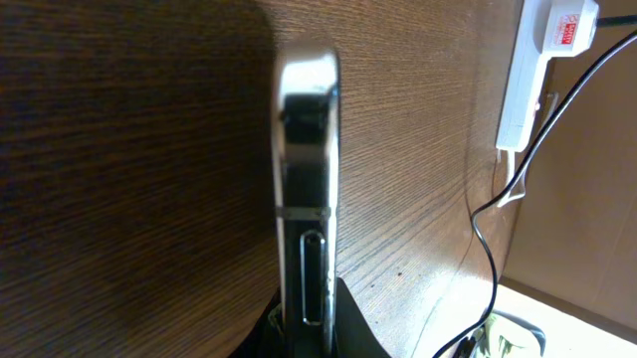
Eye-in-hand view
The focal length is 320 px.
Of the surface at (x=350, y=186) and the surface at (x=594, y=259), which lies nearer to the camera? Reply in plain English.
the surface at (x=350, y=186)
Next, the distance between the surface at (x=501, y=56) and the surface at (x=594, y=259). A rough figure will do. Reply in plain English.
Somewhere around 602 mm.
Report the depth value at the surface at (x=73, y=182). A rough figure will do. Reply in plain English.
Around 67 mm.
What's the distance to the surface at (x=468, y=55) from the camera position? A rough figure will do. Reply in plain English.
It's about 231 mm away.
